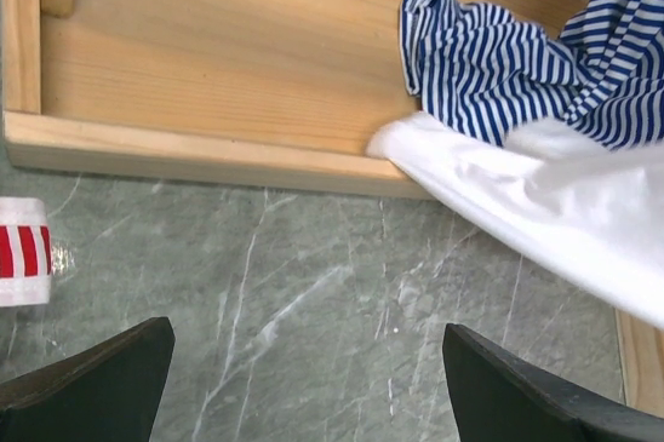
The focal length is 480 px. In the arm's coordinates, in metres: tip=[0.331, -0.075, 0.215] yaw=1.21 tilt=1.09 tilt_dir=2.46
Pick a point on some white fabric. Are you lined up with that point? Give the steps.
White fabric: pixel (619, 223)
Spot straight below the gripper: (167, 332)
Gap right in the image ≈ 0.246 m
Gap up in the image ≈ 0.073 m
Image right, in the arm's axes = (cos(yaw), sin(yaw)) = (cos(1.21), sin(1.21)) = (0.353, 0.936)
Image up, in the arm's axes = (-sin(yaw), cos(yaw)) = (-0.936, 0.353)
Move = gap right * image right + gap up * image up = 0.246 * (0.353, 0.936) + 0.073 * (-0.936, 0.353) = (0.019, 0.256) m
New position = tip + move = (0.331, -0.075) + (0.019, 0.256) = (0.350, 0.181) m
Distance to move = sqrt(0.019^2 + 0.256^2) = 0.257 m
Lined up (within 0.02 m)? 0.257 >= 0.02, so no
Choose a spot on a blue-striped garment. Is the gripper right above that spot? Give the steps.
Blue-striped garment: pixel (627, 73)
Spot straight below the gripper: (167, 332)
Gap right in the image ≈ 0.328 m
Gap up in the image ≈ 0.216 m
Image right, in the arm's axes = (cos(yaw), sin(yaw)) = (cos(1.21), sin(1.21)) = (0.353, 0.936)
Image up, in the arm's axes = (-sin(yaw), cos(yaw)) = (-0.936, 0.353)
Move = gap right * image right + gap up * image up = 0.328 * (0.353, 0.936) + 0.216 * (-0.936, 0.353) = (-0.086, 0.383) m
New position = tip + move = (0.331, -0.075) + (-0.086, 0.383) = (0.245, 0.308) m
Distance to move = sqrt((-0.086)^2 + 0.383^2) = 0.393 m
Lined up (within 0.02 m)? 0.393 >= 0.02, so no
